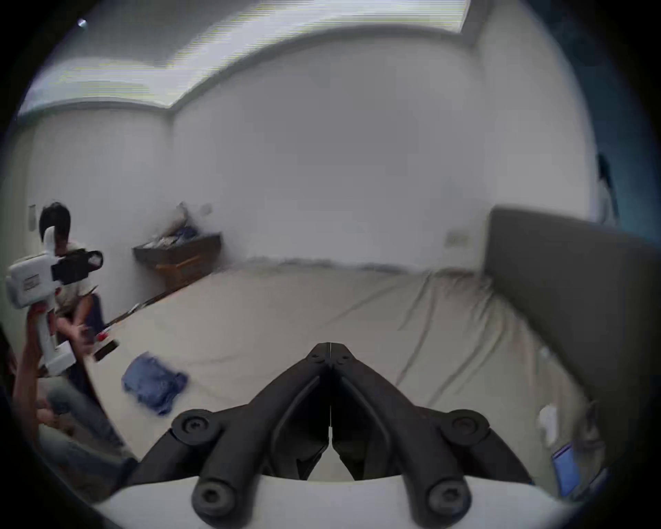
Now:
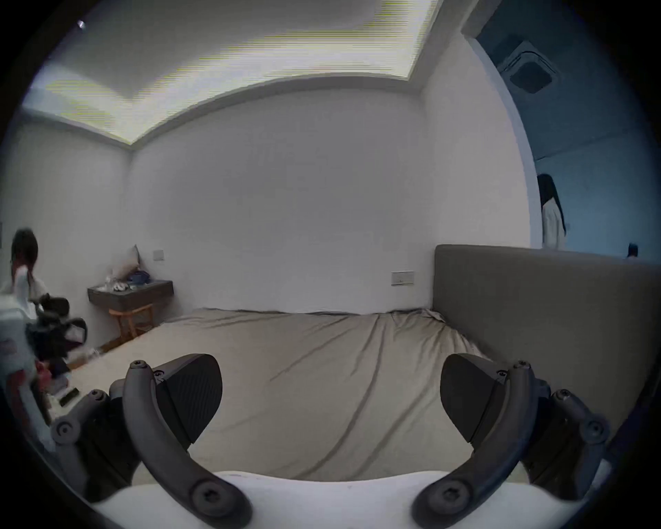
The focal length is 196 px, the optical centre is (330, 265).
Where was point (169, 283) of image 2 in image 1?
[218, 235]
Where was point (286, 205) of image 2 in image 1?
[338, 156]
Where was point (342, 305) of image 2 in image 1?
[391, 261]
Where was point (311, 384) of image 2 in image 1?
[360, 335]
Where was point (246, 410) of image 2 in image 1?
[291, 357]
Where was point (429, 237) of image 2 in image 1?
[485, 199]
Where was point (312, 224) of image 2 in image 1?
[365, 176]
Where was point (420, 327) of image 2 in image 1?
[471, 290]
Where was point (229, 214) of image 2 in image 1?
[278, 167]
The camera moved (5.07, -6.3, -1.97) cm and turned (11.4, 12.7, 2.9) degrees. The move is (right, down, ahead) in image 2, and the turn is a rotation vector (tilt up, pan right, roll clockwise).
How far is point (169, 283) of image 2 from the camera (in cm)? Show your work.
In image 1: (218, 235)
Lens distortion: too large to triangulate
Depth ≈ 142.6 cm
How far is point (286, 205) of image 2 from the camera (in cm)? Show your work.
In image 1: (338, 156)
Lens distortion: too large to triangulate
Depth ≈ 136.0 cm
